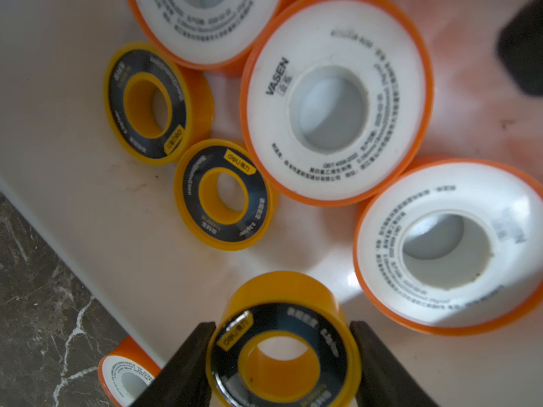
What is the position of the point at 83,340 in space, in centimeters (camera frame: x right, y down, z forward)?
(-19.1, 13.1, 24.1)

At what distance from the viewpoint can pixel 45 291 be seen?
9.26 inches

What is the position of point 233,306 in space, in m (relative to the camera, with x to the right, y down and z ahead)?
(-0.013, 0.034, 0.081)

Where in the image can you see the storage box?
(98,218)

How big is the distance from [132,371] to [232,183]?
17.2cm

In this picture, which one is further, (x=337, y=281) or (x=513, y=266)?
(x=337, y=281)

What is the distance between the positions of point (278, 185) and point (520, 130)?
4.06 inches

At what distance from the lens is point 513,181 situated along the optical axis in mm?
76

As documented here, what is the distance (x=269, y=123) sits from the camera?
97 mm

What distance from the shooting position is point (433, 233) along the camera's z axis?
0.352 ft

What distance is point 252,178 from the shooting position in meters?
0.114

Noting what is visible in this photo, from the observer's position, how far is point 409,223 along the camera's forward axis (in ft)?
0.296

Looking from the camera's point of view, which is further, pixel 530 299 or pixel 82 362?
pixel 82 362

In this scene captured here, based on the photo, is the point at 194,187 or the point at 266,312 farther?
the point at 194,187

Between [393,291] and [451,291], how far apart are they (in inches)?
0.88

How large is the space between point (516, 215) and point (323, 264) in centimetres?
8.4

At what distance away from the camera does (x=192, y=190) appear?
126mm

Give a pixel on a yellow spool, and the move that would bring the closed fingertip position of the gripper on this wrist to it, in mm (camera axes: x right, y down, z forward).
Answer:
[282,366], offset (0, 11, -3)

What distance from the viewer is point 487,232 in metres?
0.082
